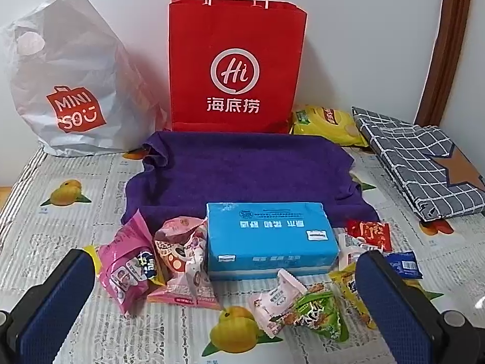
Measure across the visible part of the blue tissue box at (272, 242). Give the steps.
Real size ≈ 9.2 cm
Edge pixels: (272, 203), (272, 277)
Size in pixels = 277 − 203 = 74 px
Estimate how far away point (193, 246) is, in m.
0.314
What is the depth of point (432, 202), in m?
0.456
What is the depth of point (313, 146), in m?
0.583
